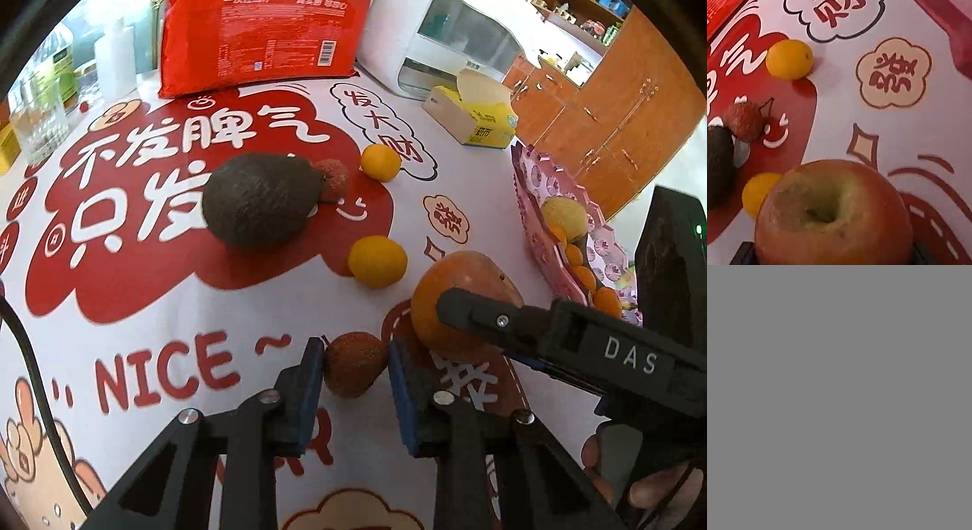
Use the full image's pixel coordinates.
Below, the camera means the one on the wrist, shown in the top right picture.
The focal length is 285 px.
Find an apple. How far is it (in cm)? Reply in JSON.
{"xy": [832, 238], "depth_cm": 9.3}
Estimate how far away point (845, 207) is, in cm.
10.1
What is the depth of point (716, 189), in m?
0.195
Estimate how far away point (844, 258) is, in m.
0.091
